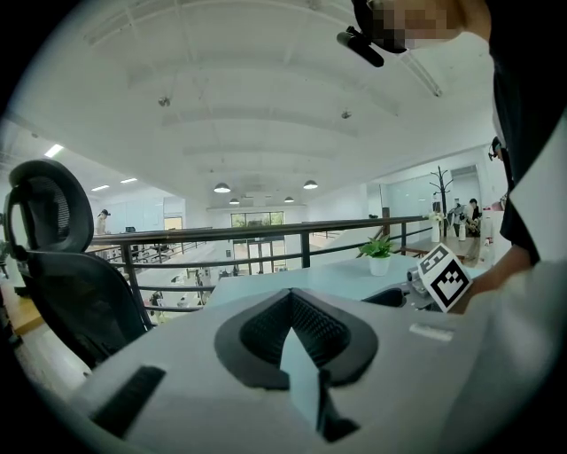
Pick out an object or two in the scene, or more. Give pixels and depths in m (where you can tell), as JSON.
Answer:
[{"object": "black office chair", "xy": [61, 266]}, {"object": "railing", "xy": [266, 234], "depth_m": 0.900}]

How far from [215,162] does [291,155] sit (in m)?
2.937

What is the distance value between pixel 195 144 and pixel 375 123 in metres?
5.437

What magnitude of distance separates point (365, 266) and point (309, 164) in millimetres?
5466

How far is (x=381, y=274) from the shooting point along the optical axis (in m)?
0.554

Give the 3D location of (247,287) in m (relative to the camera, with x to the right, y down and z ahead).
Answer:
(-0.185, 0.296, 0.571)

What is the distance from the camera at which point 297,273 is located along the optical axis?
0.733 m

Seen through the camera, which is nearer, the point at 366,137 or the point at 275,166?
the point at 366,137

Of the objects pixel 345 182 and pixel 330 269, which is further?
pixel 345 182

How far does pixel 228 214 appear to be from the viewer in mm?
6473

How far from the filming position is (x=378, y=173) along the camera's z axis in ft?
10.653

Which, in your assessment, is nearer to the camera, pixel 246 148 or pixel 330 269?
pixel 330 269

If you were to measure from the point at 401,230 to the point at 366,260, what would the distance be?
1157mm

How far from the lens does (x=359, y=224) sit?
43.98 inches

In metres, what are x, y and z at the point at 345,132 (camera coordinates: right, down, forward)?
(1.789, -2.848, 3.505)

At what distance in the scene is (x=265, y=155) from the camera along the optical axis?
4.561 metres

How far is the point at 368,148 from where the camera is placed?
3.415 m

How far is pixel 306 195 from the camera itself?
6.746m
